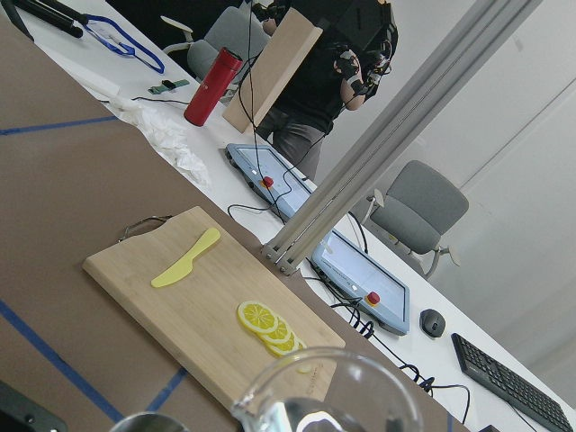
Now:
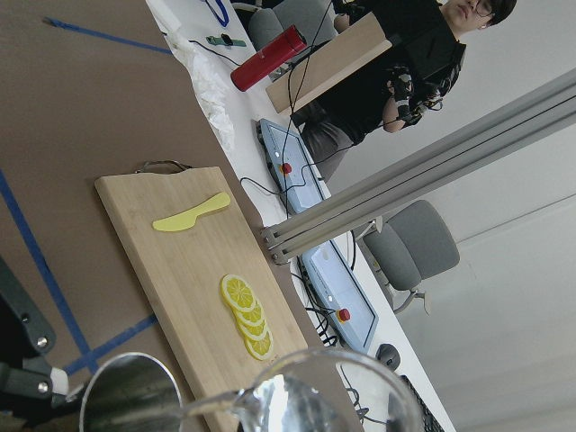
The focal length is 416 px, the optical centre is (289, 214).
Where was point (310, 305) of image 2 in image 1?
[337, 301]
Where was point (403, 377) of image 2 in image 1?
[454, 335]
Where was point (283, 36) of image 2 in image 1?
[218, 61]
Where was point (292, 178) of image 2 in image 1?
[276, 189]
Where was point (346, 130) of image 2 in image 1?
[312, 124]
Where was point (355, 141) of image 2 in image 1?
[325, 131]
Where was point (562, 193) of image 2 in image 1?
[540, 104]
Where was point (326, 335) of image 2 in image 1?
[362, 323]
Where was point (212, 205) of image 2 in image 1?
[204, 244]
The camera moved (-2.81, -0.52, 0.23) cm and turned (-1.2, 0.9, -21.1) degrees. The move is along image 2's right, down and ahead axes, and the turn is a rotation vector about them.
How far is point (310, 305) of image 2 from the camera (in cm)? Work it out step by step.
In image 1: (337, 301)
Lens distortion: small
Without the rotation = (337, 301) rotated by (1.2, -0.9, 21.1) degrees = (298, 302)
Disparity in x = 298 - 310 = -12 px
Pixels from centre = 298 - 289 = 9 px
Depth = (focal length * move right - pixels from centre * move ahead) / disparity = (416 * (-2.81) - 9 * 0.23) / (-12) = (-1168.96 - 2.07) / (-12) = -1171.03 / (-12) = 97.6 cm
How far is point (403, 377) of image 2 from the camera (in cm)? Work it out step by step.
In image 1: (454, 335)
Lens distortion: small
Without the rotation = (454, 335) rotated by (1.2, -0.9, 21.1) degrees = (393, 375)
Disparity in x = 393 - 403 = -10 px
Pixels from centre = 393 - 289 = 104 px
Depth = (focal length * move right - pixels from centre * move ahead) / disparity = (416 * (-2.81) - 104 * 0.23) / (-10) = (-1168.96 - 23.92) / (-10) = -1192.88 / (-10) = 119.3 cm
